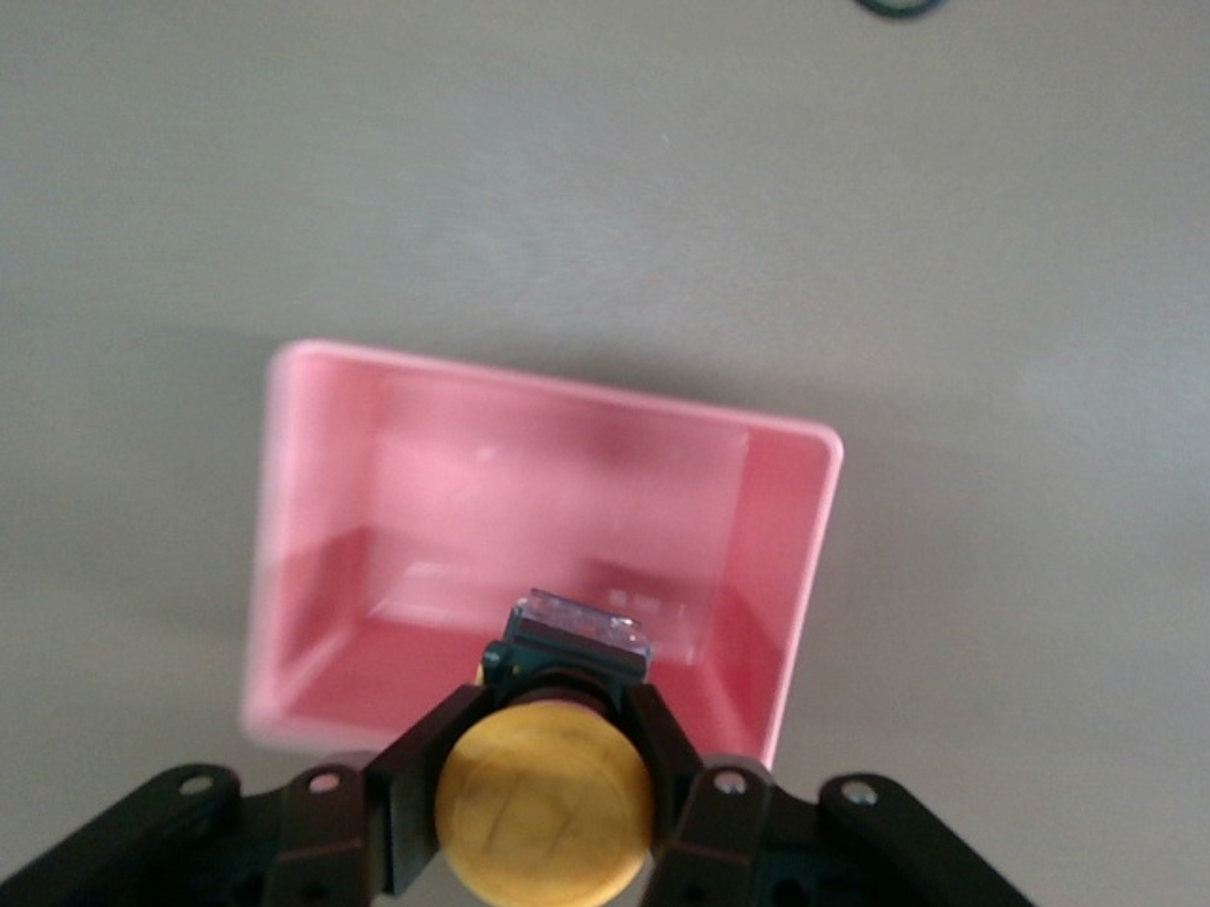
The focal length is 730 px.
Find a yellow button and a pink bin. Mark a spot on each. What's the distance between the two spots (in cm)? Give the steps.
Yellow button: at (543, 788), depth ≈ 12.3 cm
Pink bin: at (435, 490), depth ≈ 25.6 cm
Gap in the image plane ≈ 6.7 cm
Depth gap = 25.6 - 12.3 = 13.3 cm
Distance = sqrt(gap in the image plane^2 + depth gap^2) = sqrt(6.7^2 + 13.3^2) = 14.9 cm
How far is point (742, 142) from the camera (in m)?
0.24
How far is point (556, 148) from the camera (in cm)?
23.8
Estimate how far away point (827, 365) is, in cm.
25.3
